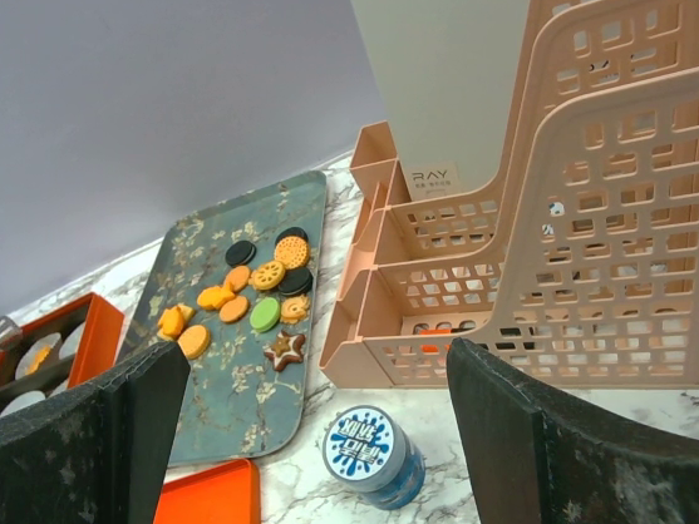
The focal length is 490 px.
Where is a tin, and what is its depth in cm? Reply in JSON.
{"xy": [364, 445], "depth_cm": 38.1}
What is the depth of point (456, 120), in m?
0.468
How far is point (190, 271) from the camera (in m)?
0.758
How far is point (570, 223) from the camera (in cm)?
26.7
